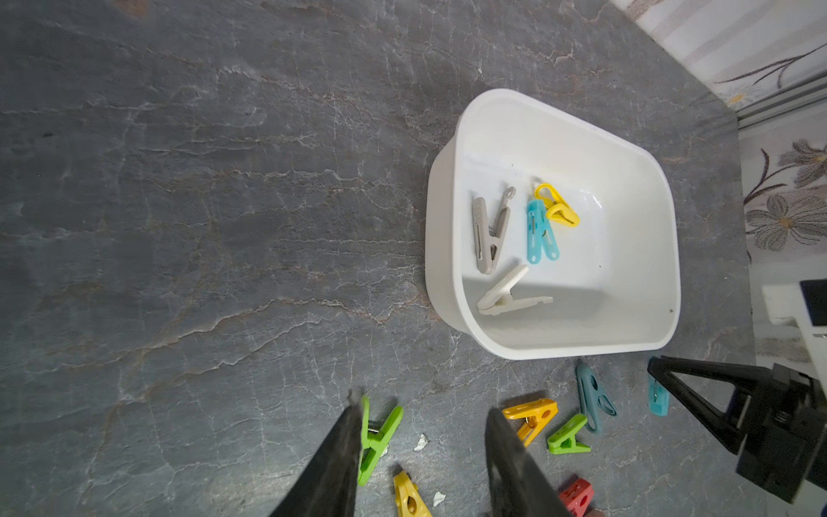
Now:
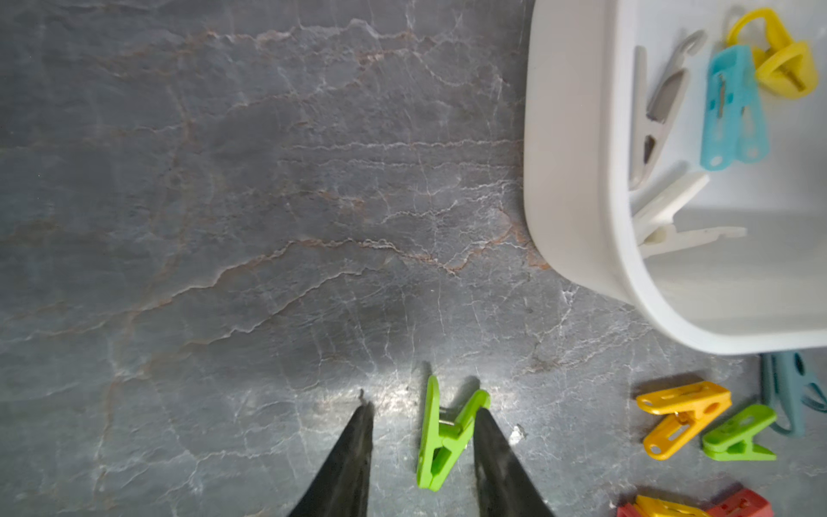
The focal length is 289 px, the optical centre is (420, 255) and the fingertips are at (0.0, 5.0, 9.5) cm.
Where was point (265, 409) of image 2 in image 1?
[236, 426]
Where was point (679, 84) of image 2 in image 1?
[505, 215]
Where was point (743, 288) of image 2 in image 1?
[557, 333]
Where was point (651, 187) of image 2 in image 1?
[499, 272]
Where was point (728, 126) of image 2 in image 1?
[537, 240]
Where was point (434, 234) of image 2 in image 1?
[369, 297]
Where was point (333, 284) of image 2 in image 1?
[298, 329]
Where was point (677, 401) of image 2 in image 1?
[525, 409]
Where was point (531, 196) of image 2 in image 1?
[428, 276]
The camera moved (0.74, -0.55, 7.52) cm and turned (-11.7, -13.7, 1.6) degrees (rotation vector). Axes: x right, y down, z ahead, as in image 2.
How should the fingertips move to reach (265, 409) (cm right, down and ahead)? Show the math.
Match in image 1: (236, 426)
Lens distortion: small
Without the rotation = (236, 426) rotated by (11.7, 13.7, -1.6) degrees = (336, 344)
Shift in x = 336 - 265 = 71 px
Pixels from centre = 336 - 420 = -84 px
Depth = (focal length * move right - pixels from centre * move ahead) / shift = (289 * 0.74 - (-84) * 7.52) / 71 = (213.86 - (-631.68)) / 71 = 845.54 / 71 = 11.9 cm
Right of the camera ~ -6.4 cm
Down from the camera ~ 6.0 cm
Offset = (right, down, depth) - fingertips = (-6.4, 6.0, 11.9) - (0.0, 5.0, 9.5) = (-6.4, 1.0, 2.4) cm
Between the fingers? no
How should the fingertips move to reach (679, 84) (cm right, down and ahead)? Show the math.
Match in image 1: (505, 215)
Lens distortion: small
Without the rotation = (505, 215) rotated by (11.7, 13.7, -1.6) degrees = (593, 140)
Shift in x = 593 - 679 = -86 px
Pixels from centre = 593 - 420 = 173 px
Depth = (focal length * move right - pixels from centre * move ahead) / shift = (289 * 0.74 - 173 * 7.52) / (-86) = (213.86 - 1300.96) / (-86) = -1087.1 / (-86) = 12.6 cm
Right of the camera ~ 11.3 cm
Down from the camera ~ -7.0 cm
Offset = (right, down, depth) - fingertips = (11.3, -7.0, 12.6) - (0.0, 5.0, 9.5) = (11.3, -12.0, 3.1) cm
Between the fingers? no
